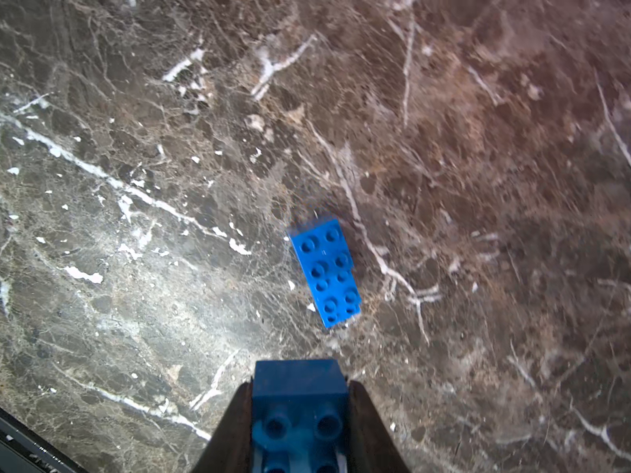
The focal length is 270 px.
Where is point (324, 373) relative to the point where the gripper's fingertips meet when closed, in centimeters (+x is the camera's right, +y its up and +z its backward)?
(1.0, 0.7, -0.2)

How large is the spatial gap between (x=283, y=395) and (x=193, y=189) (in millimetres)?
190

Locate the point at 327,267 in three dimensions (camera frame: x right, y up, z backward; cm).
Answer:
(0.7, -1.9, -17.2)

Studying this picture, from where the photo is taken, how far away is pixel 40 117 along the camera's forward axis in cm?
19.8

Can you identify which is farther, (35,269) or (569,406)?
(569,406)

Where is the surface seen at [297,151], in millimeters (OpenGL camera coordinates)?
(-16, 69, -234)

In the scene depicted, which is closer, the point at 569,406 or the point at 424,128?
the point at 424,128

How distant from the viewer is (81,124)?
0.667 ft

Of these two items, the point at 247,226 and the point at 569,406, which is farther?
the point at 569,406

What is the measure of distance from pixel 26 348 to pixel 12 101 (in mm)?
193

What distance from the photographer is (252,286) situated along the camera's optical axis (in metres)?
0.240

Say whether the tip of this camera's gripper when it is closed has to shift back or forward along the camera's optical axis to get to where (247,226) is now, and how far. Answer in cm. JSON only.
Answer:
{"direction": "forward", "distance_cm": 14.0}

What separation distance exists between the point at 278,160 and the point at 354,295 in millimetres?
125

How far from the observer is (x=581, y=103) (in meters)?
0.272

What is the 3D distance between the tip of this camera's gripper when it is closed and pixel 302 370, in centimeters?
0.7

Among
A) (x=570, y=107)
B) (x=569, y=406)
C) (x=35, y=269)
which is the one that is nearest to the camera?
(x=35, y=269)

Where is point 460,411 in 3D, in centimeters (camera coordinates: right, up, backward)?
(15.2, -17.4, -28.9)

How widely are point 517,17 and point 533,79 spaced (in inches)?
2.05

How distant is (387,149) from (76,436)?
0.380 meters

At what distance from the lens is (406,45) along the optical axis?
240mm

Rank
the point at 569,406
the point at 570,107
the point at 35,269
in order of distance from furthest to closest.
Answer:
the point at 569,406
the point at 570,107
the point at 35,269

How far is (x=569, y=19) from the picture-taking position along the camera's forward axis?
261 mm

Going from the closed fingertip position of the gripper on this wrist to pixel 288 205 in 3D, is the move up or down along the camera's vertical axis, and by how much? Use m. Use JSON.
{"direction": "up", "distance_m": 0.079}

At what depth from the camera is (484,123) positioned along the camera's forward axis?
259mm

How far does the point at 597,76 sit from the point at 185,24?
373 mm

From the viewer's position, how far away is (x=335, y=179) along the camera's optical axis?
0.795 feet

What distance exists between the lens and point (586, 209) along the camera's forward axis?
28.6 cm
